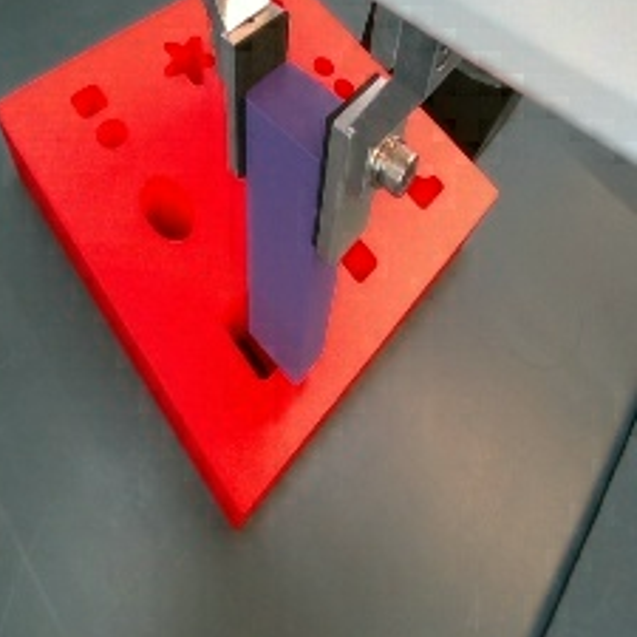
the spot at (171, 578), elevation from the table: 0.00 m
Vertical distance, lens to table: 0.26 m
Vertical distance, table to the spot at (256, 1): 0.18 m
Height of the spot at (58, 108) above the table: 0.05 m
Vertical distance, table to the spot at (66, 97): 0.05 m
